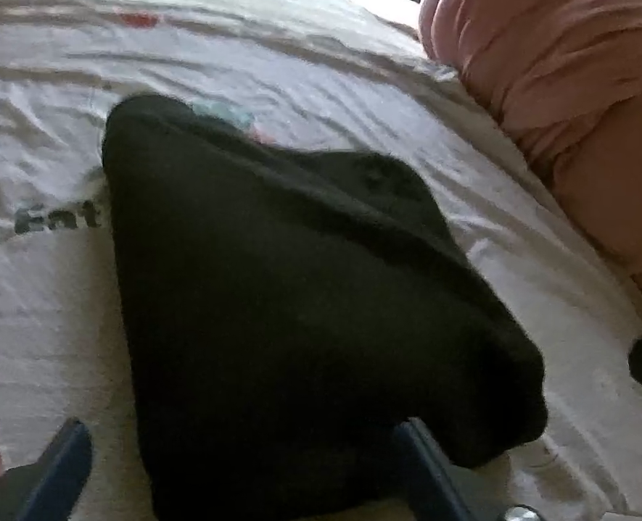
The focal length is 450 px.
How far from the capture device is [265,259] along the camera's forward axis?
175mm

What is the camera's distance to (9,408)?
5.49 inches

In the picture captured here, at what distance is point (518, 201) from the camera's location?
0.474 m

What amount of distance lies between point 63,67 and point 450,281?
0.361 metres

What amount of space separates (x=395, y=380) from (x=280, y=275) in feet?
0.194

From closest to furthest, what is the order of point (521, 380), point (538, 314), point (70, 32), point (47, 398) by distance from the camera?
point (47, 398) → point (521, 380) → point (538, 314) → point (70, 32)

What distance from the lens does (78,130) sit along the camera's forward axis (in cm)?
27.5

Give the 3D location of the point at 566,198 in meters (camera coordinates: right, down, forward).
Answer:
(0.314, -0.085, 0.501)

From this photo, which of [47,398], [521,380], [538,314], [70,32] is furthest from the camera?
[70,32]

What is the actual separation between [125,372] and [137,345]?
0.105ft

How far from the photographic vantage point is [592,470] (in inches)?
9.22

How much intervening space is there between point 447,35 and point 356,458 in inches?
25.38

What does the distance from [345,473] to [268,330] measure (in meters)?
0.056

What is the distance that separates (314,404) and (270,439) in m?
0.019

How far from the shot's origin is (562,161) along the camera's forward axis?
0.496 metres

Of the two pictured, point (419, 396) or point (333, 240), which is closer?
point (419, 396)

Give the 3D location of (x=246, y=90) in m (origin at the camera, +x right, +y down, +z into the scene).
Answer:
(-0.066, -0.165, 0.405)

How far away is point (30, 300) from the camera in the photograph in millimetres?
178

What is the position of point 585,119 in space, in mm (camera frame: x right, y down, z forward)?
(315, -170, 438)

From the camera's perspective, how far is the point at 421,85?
59.9 cm

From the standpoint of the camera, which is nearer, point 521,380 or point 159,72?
point 521,380

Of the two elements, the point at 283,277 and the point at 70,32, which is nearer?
the point at 283,277

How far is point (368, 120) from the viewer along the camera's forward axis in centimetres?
45.9
